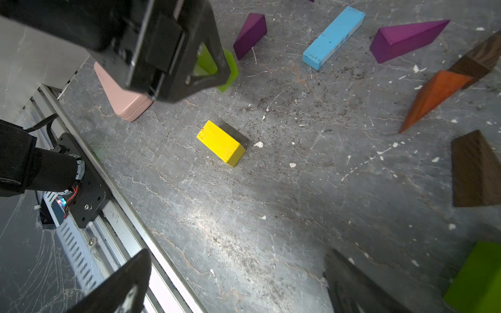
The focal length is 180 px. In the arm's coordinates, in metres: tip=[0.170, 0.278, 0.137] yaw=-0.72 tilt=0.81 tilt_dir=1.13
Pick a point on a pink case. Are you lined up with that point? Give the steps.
Pink case: at (129, 103)
Going straight down, the gripper lands at: (272, 235)
Error right in the image ≈ -0.229 m
Error up in the image ≈ 0.188 m
Image right, in the arm's axes = (cos(yaw), sin(yaw)) = (cos(-0.72), sin(-0.72)) = (0.752, -0.659)
Image up, in the arm's axes = (-sin(yaw), cos(yaw)) = (0.659, 0.752)
Move = error right · image right + error up · image up = -0.229 · (0.752, -0.659) + 0.188 · (0.659, 0.752) = (-0.048, 0.292) m
New position = tip + move = (0.170, 0.278) + (-0.048, 0.292) = (0.122, 0.570) m
Length of the move = √((-0.048)² + 0.292²) = 0.296 m
Lined up (within 0.02 m)? 0.296 ≥ 0.02, so no
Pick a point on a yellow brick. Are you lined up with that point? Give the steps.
Yellow brick: at (227, 148)
Going straight down, the gripper lands at: (272, 235)
Error right in the image ≈ -0.049 m
Error up in the image ≈ 0.097 m
Image right, in the arm's axes = (cos(yaw), sin(yaw)) = (cos(-0.72), sin(-0.72)) = (0.752, -0.659)
Image up, in the arm's axes = (-sin(yaw), cos(yaw)) = (0.659, 0.752)
Move = error right · image right + error up · image up = -0.049 · (0.752, -0.659) + 0.097 · (0.659, 0.752) = (0.027, 0.105) m
New position = tip + move = (0.170, 0.278) + (0.027, 0.105) = (0.197, 0.383) m
Length of the move = √(0.027² + 0.105²) = 0.108 m
Lined up (within 0.02 m)? 0.108 ≥ 0.02, so no
